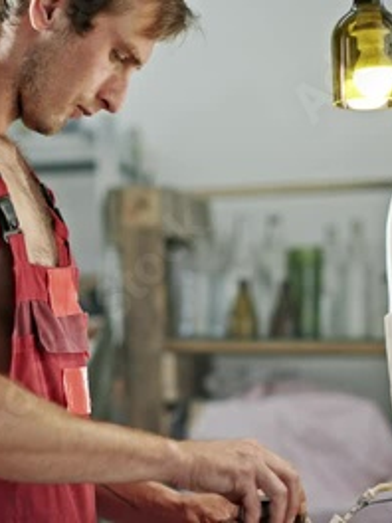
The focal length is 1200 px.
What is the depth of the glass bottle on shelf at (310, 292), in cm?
308.6
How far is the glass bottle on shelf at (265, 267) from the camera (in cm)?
319.1
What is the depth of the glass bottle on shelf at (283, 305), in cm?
310.9
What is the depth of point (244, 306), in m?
3.15
